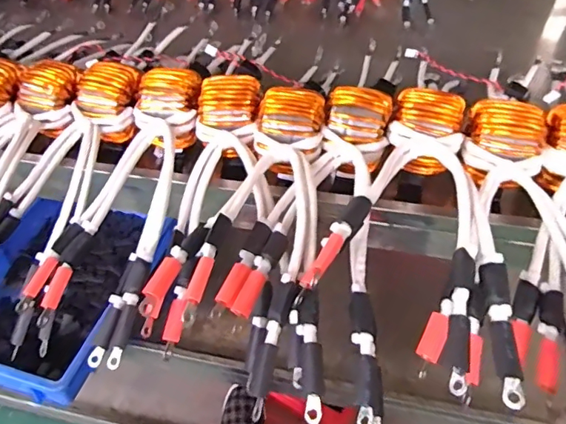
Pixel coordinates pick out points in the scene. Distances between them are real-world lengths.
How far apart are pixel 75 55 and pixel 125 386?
33.25 inches

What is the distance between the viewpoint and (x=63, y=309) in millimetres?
828

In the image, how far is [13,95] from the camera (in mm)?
516

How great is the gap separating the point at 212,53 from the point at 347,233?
326mm

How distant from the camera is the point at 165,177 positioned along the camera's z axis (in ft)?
1.490

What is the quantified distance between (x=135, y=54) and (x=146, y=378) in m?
0.850

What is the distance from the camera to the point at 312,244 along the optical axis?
1.259ft

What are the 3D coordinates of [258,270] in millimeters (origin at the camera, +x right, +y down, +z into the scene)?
(-19, 45, 379)

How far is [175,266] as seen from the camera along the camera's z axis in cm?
36.3

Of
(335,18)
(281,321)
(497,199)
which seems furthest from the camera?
(335,18)

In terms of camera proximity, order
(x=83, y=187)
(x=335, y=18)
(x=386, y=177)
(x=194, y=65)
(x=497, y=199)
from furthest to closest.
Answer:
1. (x=335, y=18)
2. (x=194, y=65)
3. (x=497, y=199)
4. (x=83, y=187)
5. (x=386, y=177)

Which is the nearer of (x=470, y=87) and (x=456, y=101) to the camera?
(x=456, y=101)

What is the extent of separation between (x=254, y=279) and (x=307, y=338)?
0.061 metres

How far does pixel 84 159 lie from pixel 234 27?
440 millimetres

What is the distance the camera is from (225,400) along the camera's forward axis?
1104 millimetres

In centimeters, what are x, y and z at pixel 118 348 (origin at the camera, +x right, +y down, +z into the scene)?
(-13.3, 10.9, 38.9)

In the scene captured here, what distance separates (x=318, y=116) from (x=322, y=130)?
0.015 meters

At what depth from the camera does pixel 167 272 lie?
0.356 m

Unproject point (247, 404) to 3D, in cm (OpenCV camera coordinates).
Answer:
(-8.0, 41.1, 106.6)

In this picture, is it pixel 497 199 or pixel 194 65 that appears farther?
pixel 194 65

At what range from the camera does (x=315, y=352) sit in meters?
0.338

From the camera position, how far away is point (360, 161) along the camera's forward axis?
0.455 metres

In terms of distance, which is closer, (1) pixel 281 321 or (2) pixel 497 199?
(1) pixel 281 321
